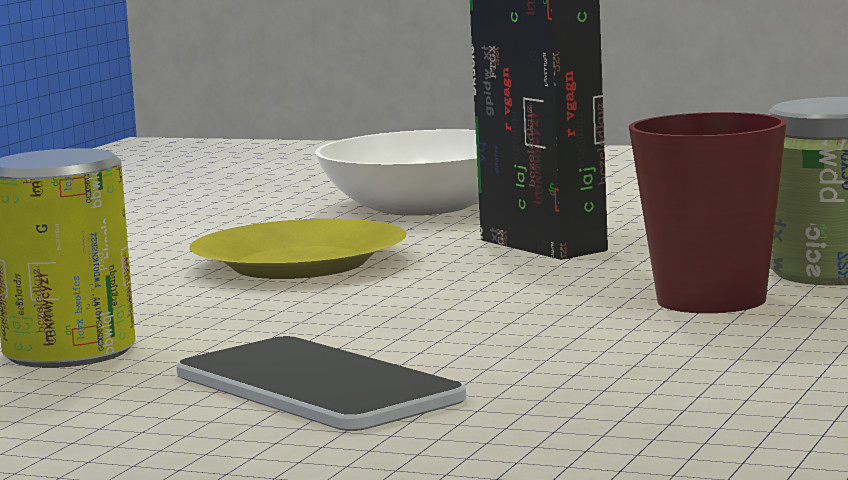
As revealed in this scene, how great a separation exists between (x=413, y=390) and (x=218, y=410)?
0.10 m

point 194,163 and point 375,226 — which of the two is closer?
point 375,226

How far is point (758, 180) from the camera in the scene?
3.894 ft

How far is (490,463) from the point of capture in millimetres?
952

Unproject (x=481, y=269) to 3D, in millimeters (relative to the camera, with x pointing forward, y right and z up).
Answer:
(1349, 36, -19)

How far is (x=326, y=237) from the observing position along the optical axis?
143.3 cm

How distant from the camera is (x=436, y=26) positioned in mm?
4725

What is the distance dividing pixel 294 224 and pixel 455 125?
10.866 ft

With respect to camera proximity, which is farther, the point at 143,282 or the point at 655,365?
the point at 143,282

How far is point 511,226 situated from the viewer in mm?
1405

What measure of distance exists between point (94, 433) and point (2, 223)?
0.560 ft

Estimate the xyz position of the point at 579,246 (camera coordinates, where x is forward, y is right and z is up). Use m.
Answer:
(1.370, 0.100, -0.004)

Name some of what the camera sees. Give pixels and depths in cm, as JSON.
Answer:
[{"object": "phone", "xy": [321, 382], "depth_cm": 107.0}, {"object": "plate", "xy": [298, 245], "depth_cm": 143.0}]

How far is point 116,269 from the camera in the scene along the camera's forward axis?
116.4 centimetres

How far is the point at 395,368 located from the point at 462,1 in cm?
363.6

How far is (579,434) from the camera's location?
98.9cm

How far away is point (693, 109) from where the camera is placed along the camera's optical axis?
4.42 meters

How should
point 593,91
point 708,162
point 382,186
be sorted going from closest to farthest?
point 708,162
point 593,91
point 382,186
